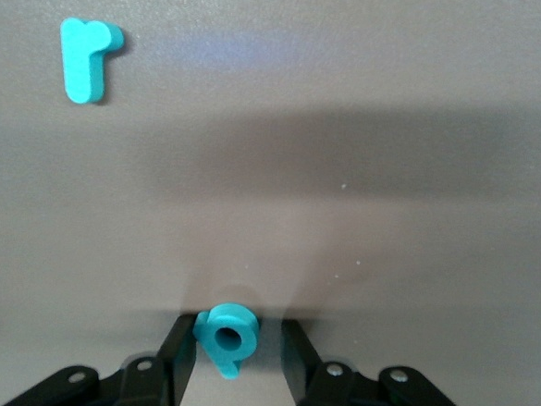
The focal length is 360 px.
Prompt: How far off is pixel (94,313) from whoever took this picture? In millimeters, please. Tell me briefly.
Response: Relative to the camera, pixel (94,313) sits at a depth of 156 mm.

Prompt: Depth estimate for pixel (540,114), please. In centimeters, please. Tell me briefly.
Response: Along the camera's viewing axis, pixel (540,114) is 11.6 cm out.

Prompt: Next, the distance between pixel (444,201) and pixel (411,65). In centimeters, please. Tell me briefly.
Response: Straight-line distance, pixel (444,201) to pixel (411,65): 4.9 cm.

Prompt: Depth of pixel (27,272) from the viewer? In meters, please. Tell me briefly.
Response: From the viewpoint of this photo, pixel (27,272) is 0.150 m away.

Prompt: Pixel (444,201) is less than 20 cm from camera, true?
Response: yes

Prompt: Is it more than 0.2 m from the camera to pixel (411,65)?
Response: no

